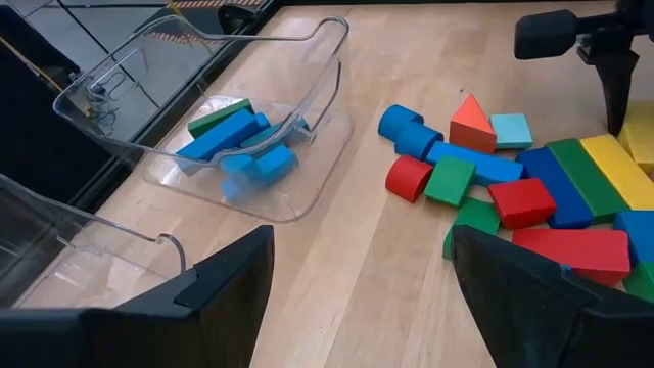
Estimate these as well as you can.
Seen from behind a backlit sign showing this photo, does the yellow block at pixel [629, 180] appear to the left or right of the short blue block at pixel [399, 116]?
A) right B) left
B) left
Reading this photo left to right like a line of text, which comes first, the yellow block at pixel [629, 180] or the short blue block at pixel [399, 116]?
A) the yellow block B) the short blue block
B) the short blue block
